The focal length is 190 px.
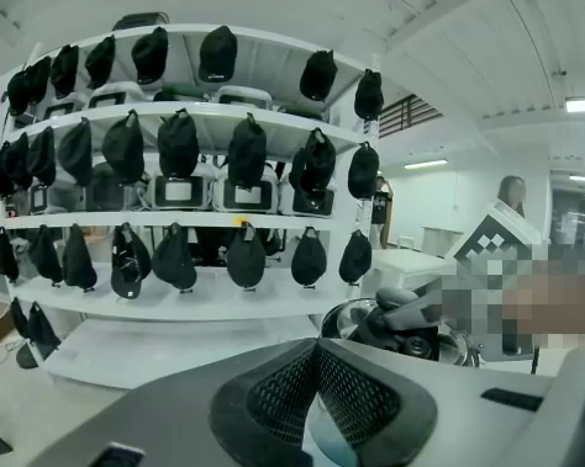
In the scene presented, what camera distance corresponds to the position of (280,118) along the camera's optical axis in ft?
2.276

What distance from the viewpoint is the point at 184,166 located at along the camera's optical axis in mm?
621

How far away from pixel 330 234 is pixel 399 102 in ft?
14.111

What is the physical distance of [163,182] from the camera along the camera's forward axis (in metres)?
0.790

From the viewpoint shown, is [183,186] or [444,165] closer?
[183,186]

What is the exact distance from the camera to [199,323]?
128.5 cm

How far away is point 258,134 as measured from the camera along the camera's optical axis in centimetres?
61.0

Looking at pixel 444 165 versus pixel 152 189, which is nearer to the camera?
pixel 152 189

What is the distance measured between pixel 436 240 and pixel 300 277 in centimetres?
397.0

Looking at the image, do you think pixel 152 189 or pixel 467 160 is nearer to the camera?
pixel 152 189

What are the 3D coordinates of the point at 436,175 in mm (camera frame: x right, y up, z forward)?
(3314, 1428, 3564)

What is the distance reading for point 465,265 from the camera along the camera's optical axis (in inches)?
4.92

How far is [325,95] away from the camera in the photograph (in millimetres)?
739

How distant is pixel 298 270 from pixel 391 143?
4.551 meters

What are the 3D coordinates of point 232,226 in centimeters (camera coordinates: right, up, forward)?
(-22.9, 2.9, 70.9)

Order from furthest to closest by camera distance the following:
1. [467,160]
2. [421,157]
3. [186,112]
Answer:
[421,157]
[467,160]
[186,112]

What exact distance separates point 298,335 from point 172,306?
90.3 centimetres

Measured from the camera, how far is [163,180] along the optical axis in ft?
2.590

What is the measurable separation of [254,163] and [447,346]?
68.9 cm

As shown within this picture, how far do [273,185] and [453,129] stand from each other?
389.5cm

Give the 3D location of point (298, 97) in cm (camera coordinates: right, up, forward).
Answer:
(2.0, 95.2, 116.5)

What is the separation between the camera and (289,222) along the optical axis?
30.08 inches

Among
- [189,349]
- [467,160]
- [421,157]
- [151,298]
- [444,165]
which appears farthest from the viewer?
[421,157]
